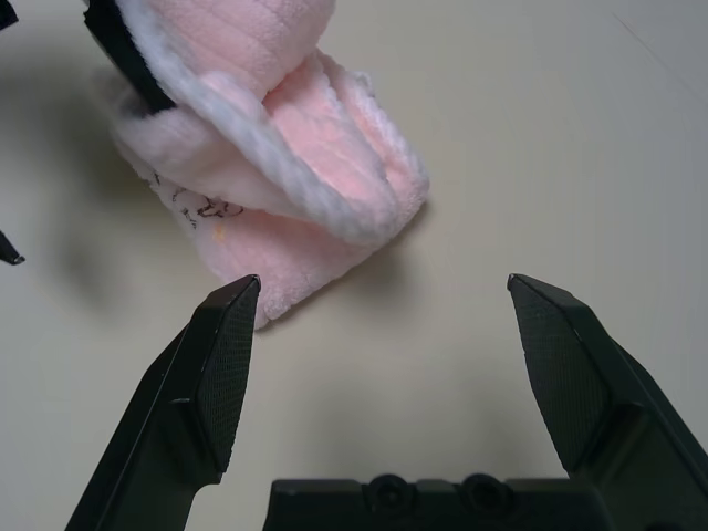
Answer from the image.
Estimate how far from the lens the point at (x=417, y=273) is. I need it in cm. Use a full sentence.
The point at (x=417, y=273) lies at roughly 25.3 cm from the camera.
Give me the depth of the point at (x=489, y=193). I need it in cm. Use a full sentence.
The distance from the camera to the point at (x=489, y=193) is 27.7 cm.
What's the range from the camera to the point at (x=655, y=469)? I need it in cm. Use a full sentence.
The point at (x=655, y=469) sits 6.9 cm from the camera.
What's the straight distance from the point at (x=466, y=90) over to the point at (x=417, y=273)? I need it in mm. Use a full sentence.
The direct distance between the point at (x=466, y=90) and the point at (x=417, y=273) works out to 137 mm.
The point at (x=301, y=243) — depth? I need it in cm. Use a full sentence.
The z-distance from the camera to the point at (x=301, y=243) is 22.0 cm.
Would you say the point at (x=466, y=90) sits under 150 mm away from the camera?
No.
